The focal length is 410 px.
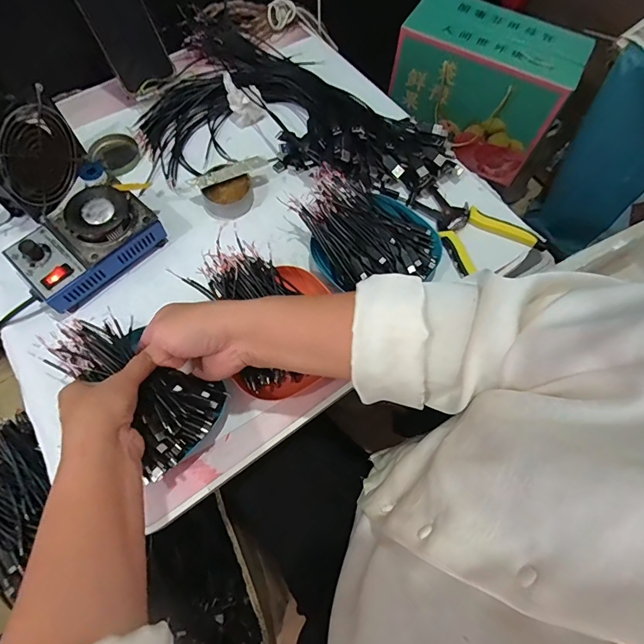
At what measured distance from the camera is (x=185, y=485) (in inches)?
15.81

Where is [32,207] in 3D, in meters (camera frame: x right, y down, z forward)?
(-0.350, -0.139, 0.497)

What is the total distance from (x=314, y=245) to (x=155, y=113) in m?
0.310

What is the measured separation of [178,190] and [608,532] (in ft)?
1.804

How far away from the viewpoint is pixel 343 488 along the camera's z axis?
1.758 feet

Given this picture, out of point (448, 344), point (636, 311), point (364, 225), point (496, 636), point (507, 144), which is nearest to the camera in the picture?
point (496, 636)

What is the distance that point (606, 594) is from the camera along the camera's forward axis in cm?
17.4

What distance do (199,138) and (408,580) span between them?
0.575 meters

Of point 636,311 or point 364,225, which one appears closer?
point 636,311

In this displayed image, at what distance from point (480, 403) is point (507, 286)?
0.295 ft

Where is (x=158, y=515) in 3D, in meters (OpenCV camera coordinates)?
(-0.155, 0.183, 0.388)

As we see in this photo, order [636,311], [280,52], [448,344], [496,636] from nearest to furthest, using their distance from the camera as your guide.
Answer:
[496,636]
[636,311]
[448,344]
[280,52]

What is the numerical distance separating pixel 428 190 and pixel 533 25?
50.3cm

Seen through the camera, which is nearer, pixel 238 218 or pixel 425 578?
pixel 425 578

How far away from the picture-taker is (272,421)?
1.411 feet

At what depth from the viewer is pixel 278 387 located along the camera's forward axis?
43.9 cm

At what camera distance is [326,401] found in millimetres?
433

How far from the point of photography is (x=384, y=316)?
316 millimetres

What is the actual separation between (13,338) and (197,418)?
24.7 centimetres

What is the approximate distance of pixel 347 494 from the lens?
53.3 centimetres

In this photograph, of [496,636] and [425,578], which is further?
[425,578]

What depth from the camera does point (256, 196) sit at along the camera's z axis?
54.1 centimetres

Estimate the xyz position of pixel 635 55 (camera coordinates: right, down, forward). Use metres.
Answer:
(0.497, -0.423, 0.650)
